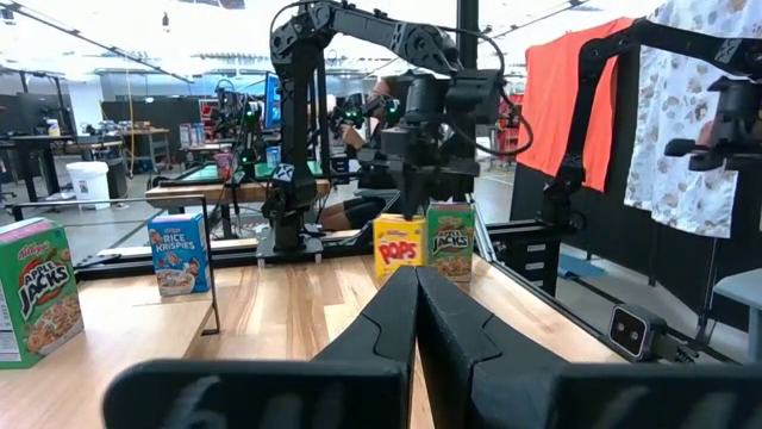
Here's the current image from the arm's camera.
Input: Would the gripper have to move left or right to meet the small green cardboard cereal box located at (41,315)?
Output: My answer: left.
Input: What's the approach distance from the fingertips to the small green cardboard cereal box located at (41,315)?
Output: The small green cardboard cereal box located at (41,315): 8.4 in.
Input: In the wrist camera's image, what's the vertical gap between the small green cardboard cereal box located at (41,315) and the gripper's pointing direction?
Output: Nudge it 6.2 in down.
